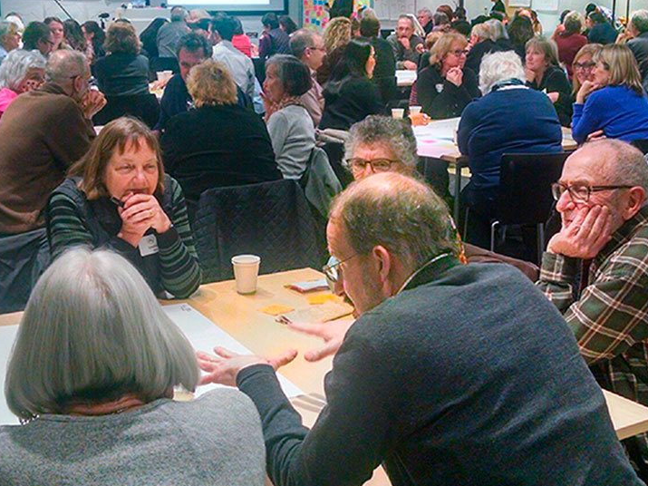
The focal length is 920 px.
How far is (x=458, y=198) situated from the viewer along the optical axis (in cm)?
581

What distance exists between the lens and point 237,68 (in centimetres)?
760

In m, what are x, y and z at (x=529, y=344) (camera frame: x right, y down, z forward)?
(0.34, 0.17, 1.58)

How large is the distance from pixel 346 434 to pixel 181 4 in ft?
47.0

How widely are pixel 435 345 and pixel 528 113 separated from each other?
3670 mm

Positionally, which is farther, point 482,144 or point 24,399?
point 482,144

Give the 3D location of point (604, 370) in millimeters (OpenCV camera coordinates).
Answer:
(668, 303, 2276)

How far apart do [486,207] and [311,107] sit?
5.43ft

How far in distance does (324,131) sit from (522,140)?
4.16 feet

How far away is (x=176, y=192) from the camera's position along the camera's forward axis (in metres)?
3.02

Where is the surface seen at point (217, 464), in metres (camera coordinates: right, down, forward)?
(-0.16, 0.32, 1.36)

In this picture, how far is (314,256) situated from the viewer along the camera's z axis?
3.61 metres

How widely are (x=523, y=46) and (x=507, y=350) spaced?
6.83m

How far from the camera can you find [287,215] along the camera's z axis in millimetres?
3580

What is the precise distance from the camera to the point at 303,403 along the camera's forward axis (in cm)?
207

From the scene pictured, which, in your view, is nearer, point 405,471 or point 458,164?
point 405,471

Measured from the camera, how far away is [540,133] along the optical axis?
5.00 meters

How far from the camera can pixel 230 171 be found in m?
4.14

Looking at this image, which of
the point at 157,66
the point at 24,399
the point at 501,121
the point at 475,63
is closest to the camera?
the point at 24,399

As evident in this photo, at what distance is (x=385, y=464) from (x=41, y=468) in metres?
0.63

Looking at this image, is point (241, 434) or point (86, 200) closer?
point (241, 434)

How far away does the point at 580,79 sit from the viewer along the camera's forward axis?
5968 millimetres

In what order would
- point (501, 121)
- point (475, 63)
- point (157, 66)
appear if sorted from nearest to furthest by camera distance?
1. point (501, 121)
2. point (475, 63)
3. point (157, 66)
